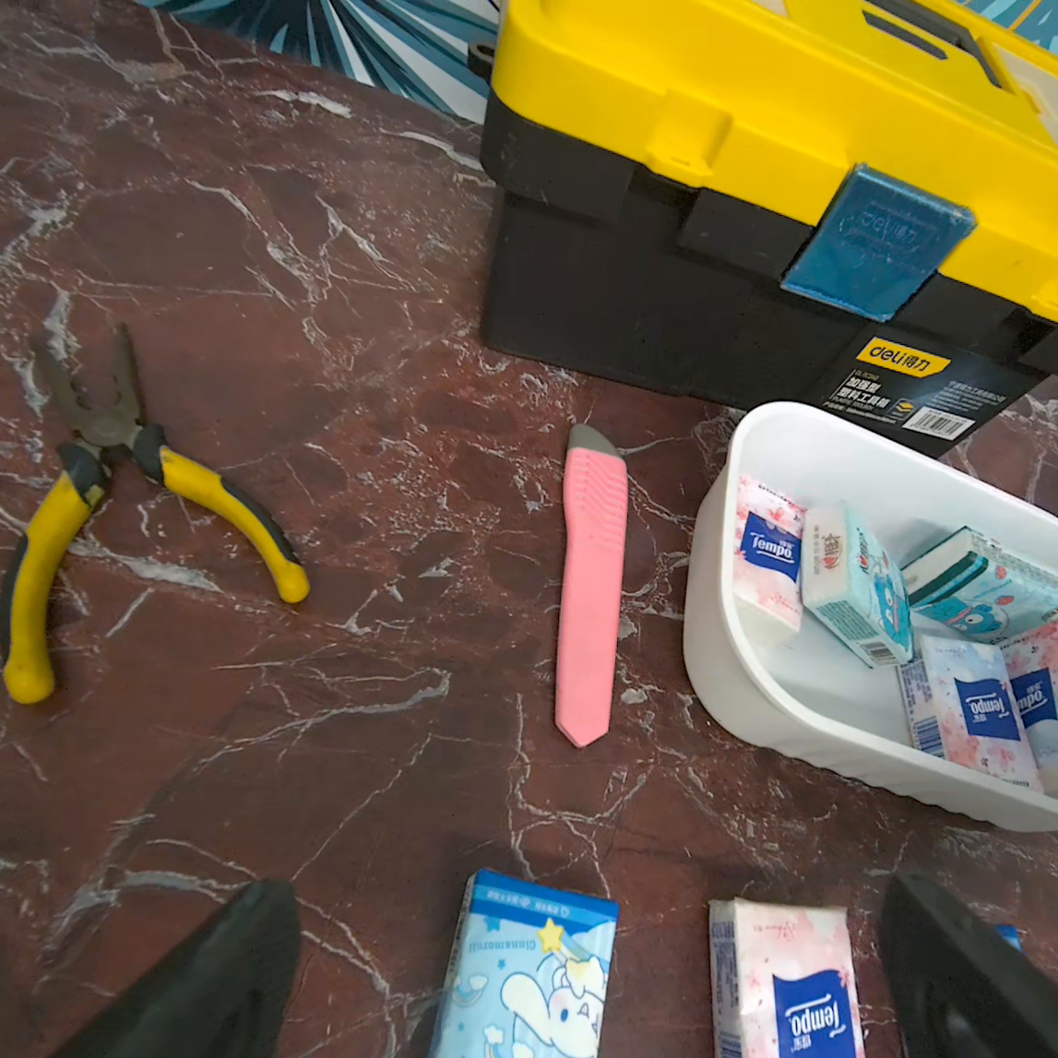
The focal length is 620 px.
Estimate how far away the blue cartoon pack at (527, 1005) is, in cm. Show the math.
Real span ≈ 5.2 cm
Opposite edges: (444, 986), (602, 1022)
Apparent span = sqrt((602 - 444)^2 + (1022 - 986)^2) = 162 px
Distance = focal length * real span / apparent span = 620 * 5.2 / 162 = 19.9 cm
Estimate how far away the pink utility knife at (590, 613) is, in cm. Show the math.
Real span ≈ 15.4 cm
Opposite edges: (585, 745), (598, 431)
Apparent span = sqrt((598 - 585)^2 + (745 - 431)^2) = 314 px
Distance = focal length * real span / apparent span = 620 * 15.4 / 314 = 30.4 cm
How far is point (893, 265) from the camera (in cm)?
28.9
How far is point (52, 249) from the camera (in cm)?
29.5
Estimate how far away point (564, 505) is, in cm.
31.7
